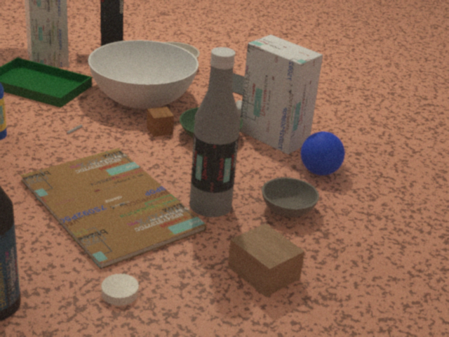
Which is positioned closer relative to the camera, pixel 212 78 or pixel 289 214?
pixel 212 78

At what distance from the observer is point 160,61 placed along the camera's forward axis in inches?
54.28

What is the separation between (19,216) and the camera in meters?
1.004

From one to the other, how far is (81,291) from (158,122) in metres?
0.393

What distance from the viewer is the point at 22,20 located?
160.3 cm

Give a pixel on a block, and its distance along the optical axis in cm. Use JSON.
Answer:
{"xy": [265, 259], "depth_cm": 89.6}

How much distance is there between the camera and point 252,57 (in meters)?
1.181

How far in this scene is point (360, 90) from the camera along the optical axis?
4.706 ft

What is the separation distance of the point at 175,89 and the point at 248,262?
0.432 metres

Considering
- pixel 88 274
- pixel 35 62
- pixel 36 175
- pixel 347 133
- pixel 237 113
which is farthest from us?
pixel 35 62

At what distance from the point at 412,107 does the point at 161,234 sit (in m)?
0.623

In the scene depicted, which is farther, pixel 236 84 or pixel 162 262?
pixel 236 84

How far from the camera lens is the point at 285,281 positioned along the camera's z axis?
0.918 meters

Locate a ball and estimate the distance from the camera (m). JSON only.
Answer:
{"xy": [323, 153], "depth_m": 1.112}

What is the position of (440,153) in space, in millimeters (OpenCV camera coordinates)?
(357, -25, 1245)

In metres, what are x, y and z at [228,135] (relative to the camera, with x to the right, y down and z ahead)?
(0.005, -0.043, 0.975)

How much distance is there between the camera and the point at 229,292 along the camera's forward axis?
35.66 inches

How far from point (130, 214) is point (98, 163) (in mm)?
138

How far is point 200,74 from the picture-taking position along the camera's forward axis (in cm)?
144.0
